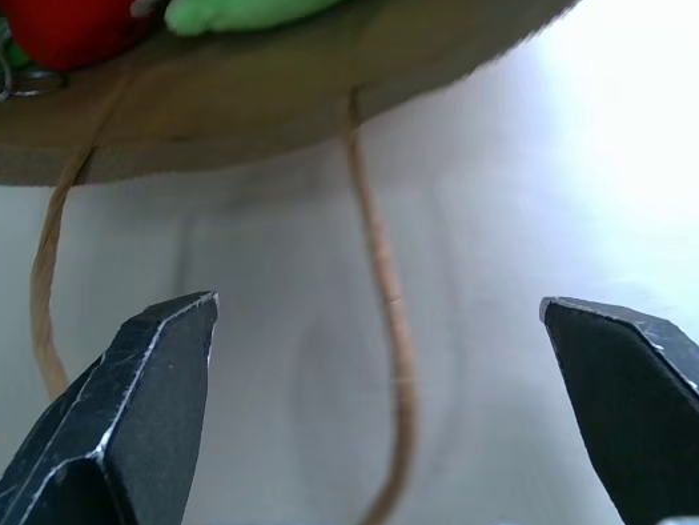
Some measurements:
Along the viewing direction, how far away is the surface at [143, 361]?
approximately 68 millimeters
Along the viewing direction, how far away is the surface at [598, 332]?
approximately 85 millimeters
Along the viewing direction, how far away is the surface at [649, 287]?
approximately 129 millimeters
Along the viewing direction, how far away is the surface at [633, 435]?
approximately 75 millimeters
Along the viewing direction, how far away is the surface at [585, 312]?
approximately 90 millimeters
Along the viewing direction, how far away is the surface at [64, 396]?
approximately 64 millimeters
